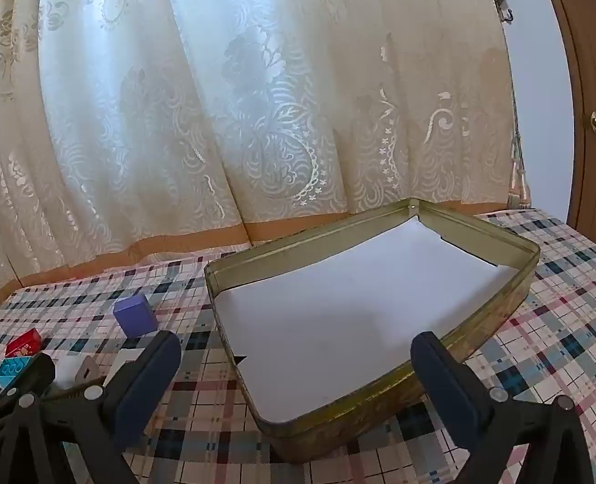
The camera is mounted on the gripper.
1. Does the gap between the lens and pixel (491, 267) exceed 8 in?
Yes
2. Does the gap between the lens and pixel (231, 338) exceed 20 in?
No
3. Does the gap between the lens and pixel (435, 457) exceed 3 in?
Yes
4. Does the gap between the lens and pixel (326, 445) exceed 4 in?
Yes
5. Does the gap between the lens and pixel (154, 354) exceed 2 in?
Yes
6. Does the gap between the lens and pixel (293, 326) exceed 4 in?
Yes
